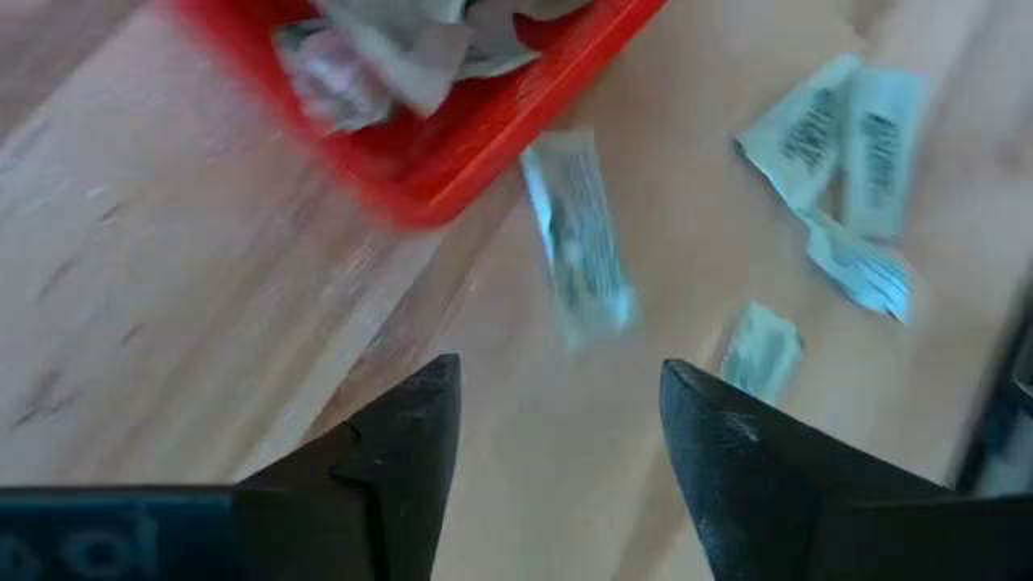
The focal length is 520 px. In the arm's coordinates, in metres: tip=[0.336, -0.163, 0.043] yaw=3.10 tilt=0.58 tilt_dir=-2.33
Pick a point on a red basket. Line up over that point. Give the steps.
Red basket: pixel (417, 163)
Going straight down, the gripper lands at: (496, 373)
Error right in the picture ≈ -0.026 m
Error up in the picture ≈ 0.054 m
Picture right, in the arm's axes = (cos(yaw), sin(yaw)) = (cos(3.10), sin(3.10)) = (-0.999, 0.042)
Picture up, in the arm's axes = (-sin(yaw), cos(yaw)) = (-0.042, -0.999)
Move = error right × picture right + error up × picture up = -0.026 × (-0.999, 0.042) + 0.054 × (-0.042, -0.999) = (0.024, -0.055) m
Target = tip + move = (0.336, -0.163) + (0.024, -0.055) = (0.360, -0.218) m
Length of the move = √(0.024² + (-0.055)²) = 0.060 m
Lined up already (within 0.02 m)? 0.060 ≥ 0.02, so no
